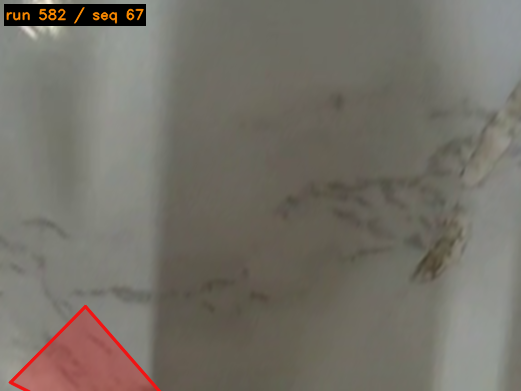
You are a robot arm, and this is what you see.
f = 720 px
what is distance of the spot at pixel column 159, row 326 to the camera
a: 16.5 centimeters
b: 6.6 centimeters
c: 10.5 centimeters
c
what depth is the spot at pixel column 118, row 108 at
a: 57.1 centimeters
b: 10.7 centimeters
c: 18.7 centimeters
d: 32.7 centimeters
b
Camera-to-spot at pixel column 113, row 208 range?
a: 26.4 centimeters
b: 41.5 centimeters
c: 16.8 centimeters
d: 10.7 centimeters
d
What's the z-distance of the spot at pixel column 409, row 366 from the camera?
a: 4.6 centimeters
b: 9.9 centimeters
b
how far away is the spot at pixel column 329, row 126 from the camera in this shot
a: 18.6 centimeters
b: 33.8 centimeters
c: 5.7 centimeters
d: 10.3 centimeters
d
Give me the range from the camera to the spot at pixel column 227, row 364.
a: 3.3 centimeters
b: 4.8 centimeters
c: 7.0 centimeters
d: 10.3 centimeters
d
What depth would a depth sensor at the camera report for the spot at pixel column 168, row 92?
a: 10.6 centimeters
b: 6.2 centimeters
a
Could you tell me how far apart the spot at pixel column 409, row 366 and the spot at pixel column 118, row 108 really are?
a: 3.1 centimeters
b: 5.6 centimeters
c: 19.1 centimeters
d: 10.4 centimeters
b
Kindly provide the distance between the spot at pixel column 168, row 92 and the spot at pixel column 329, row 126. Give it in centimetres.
2.4 centimeters
